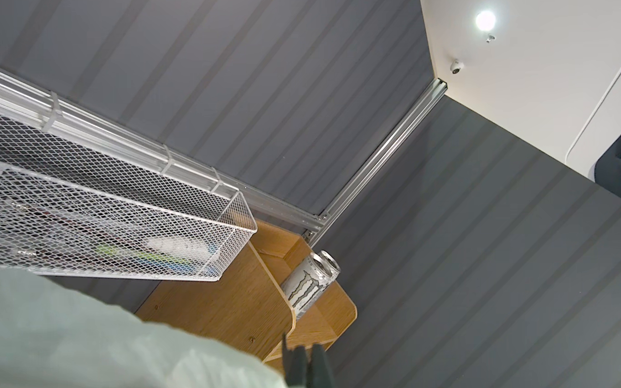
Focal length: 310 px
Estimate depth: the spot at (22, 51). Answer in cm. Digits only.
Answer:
29.0
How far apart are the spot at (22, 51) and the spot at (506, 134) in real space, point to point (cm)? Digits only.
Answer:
85.9
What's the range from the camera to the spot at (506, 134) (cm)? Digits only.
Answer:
72.6
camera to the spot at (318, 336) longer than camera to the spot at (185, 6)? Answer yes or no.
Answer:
yes
